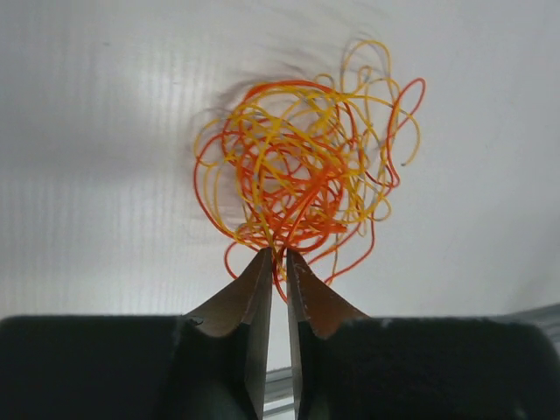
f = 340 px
How far does the camera sit from the surface at (79, 234)?
A) 7.0in
B) 3.4in
C) 14.4in
Answer: A
What is the true 3D distance from the surface at (415, 266) to the surface at (248, 63)?
A) 15.0in
B) 9.8in
Answer: B
Is the surface at (415, 266) nearer than 30in to the camera or not?
A) No
B) Yes
Answer: B
How much distance separates the camera from the surface at (275, 170)?
A) 16.2in
B) 7.6in
Answer: B
How far into the scene is the surface at (486, 14), counting from the camera?
A) 21.4in
B) 9.9in
C) 46.3in
D) 100.4in
Answer: B
